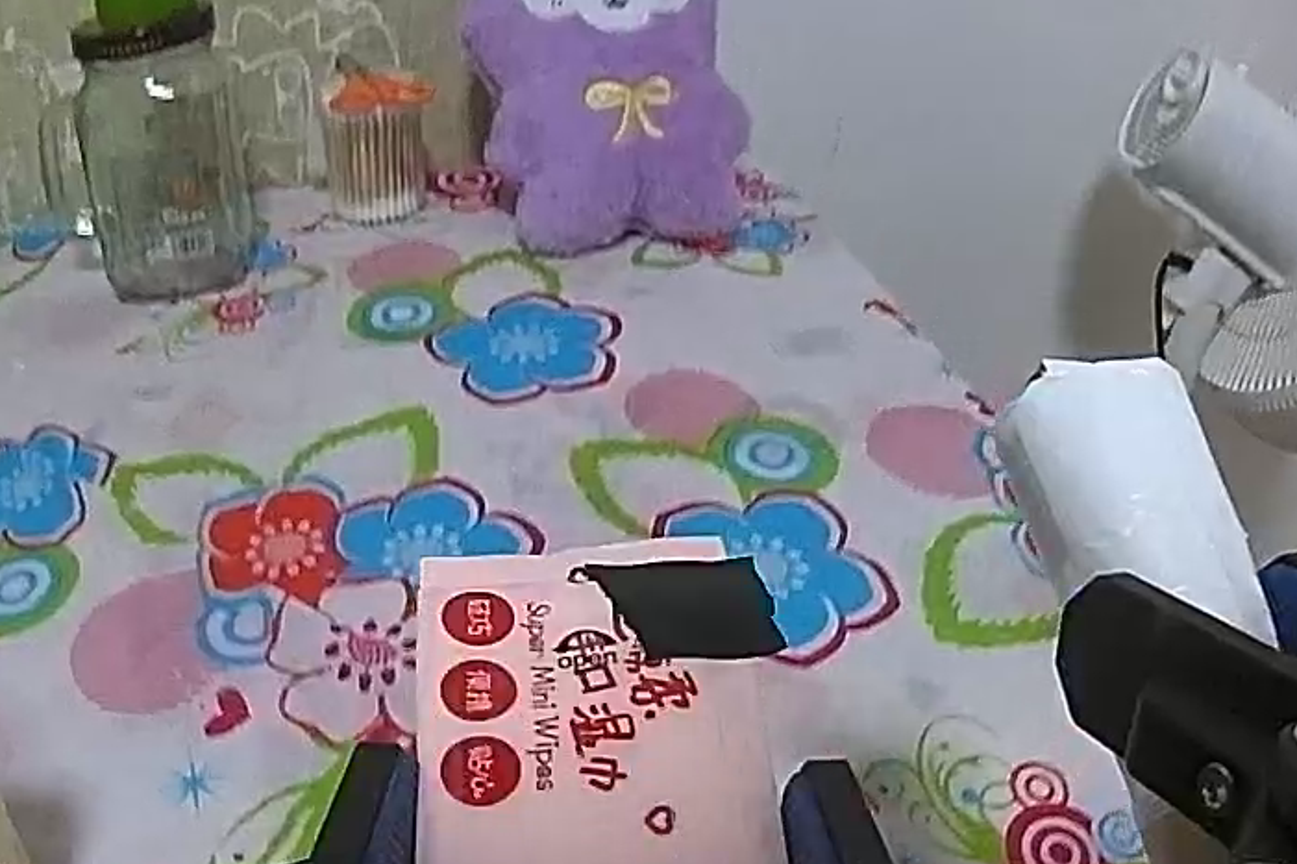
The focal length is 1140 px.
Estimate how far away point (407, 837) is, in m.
0.115
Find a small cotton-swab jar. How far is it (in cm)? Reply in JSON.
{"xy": [374, 148], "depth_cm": 58.8}
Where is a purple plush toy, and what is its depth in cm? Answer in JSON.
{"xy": [611, 65], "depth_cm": 54.7}
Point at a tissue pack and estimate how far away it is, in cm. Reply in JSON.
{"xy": [1129, 491], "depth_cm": 13.3}
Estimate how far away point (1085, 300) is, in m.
0.856
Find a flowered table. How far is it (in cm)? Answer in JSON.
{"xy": [139, 491], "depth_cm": 41.5}
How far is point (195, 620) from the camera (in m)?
0.357
